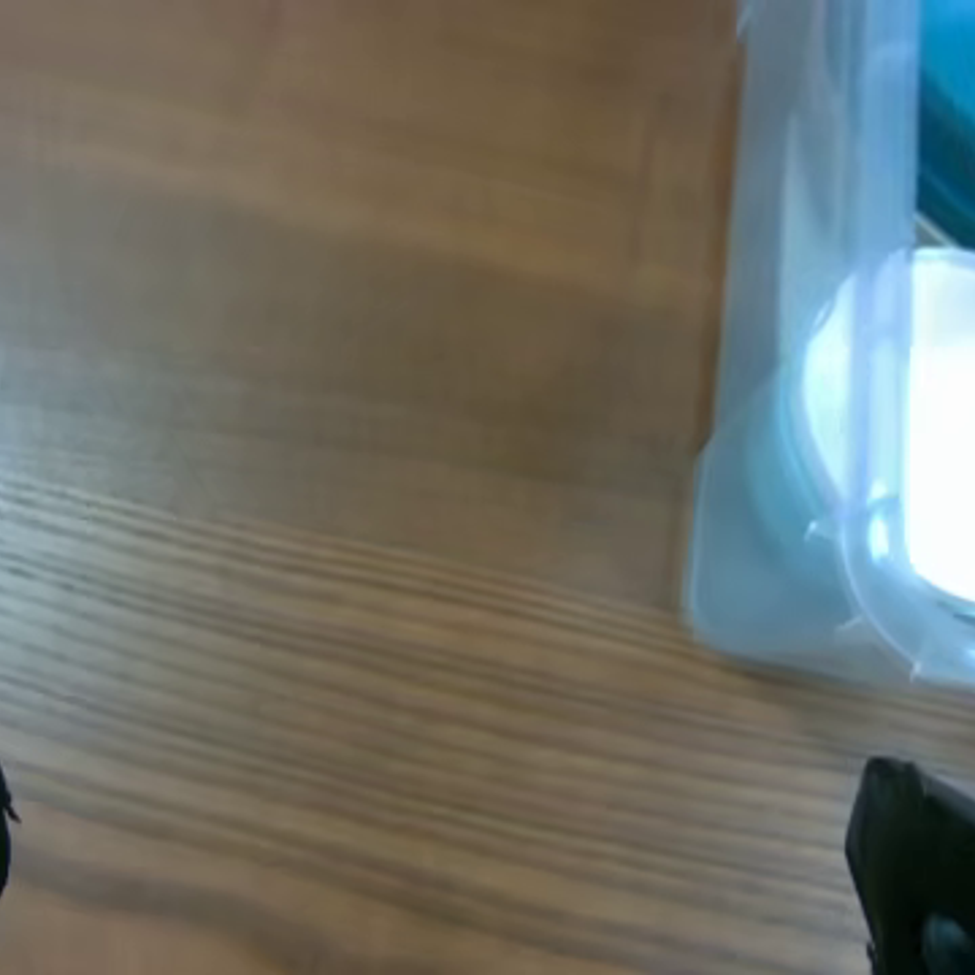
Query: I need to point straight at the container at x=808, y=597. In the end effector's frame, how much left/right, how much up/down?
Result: The gripper should go 118 mm right and 79 mm down.
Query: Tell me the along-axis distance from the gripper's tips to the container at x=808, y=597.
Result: About 161 mm along the axis.
